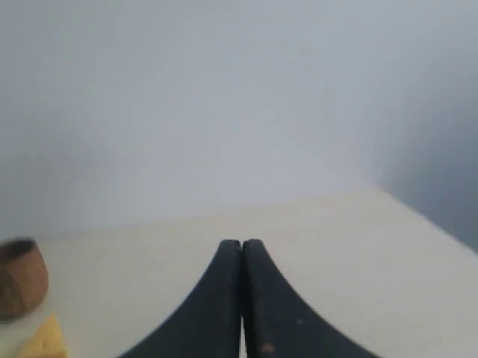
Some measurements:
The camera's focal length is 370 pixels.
how do i move the hand so it points straight at the cheese wedge at (45, 344), left/right and up/down
In cm, please.
Left by 19.7 centimeters and down by 23.4 centimeters.

By how much should the gripper move forward to bring its tips level with the cheese wedge at (45, 344)? In cm, please.
19.5 centimeters.

